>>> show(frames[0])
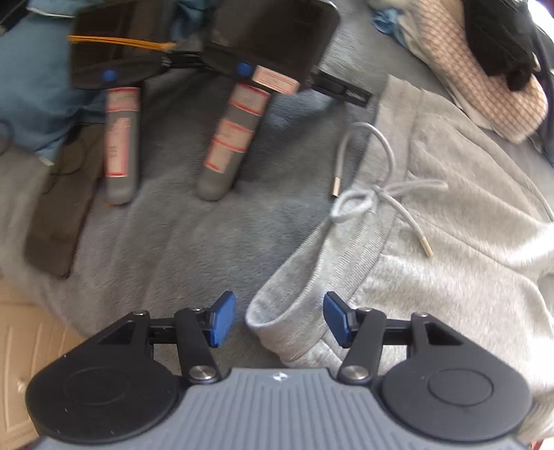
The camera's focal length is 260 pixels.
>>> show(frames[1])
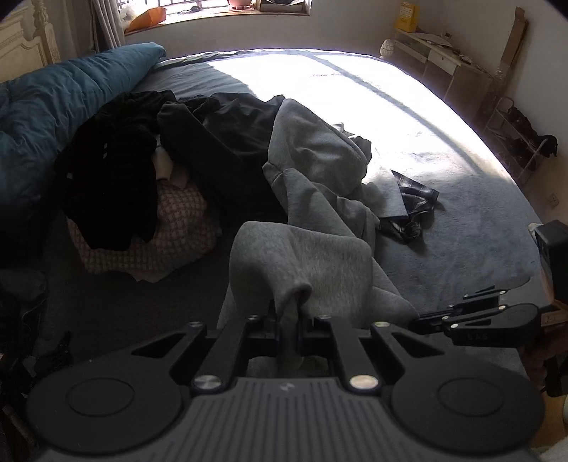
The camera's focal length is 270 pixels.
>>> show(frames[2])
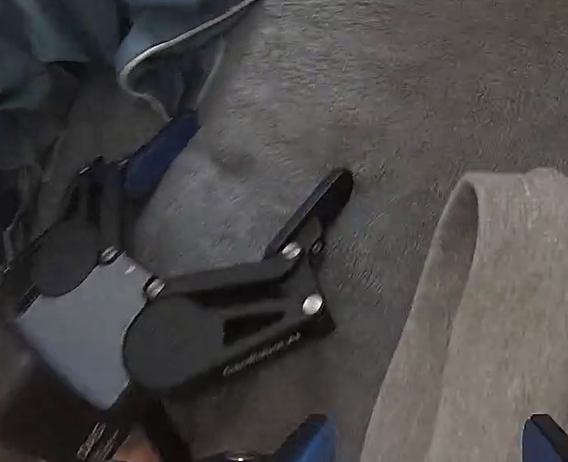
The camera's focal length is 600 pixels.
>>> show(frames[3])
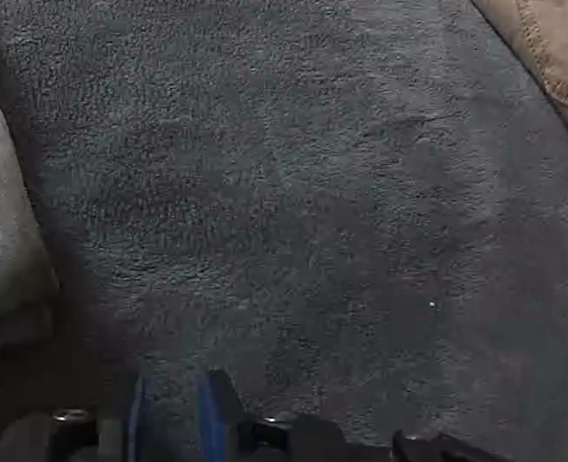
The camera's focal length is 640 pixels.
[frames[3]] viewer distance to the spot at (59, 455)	8.5 cm
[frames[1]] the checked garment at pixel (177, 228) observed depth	40.7 cm
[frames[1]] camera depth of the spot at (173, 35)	127.8 cm
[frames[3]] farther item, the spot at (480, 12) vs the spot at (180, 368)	the spot at (480, 12)
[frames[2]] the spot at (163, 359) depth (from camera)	21.6 cm
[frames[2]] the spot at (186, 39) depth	26.0 cm
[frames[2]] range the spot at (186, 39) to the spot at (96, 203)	8.1 cm
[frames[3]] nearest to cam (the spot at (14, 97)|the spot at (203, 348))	the spot at (203, 348)
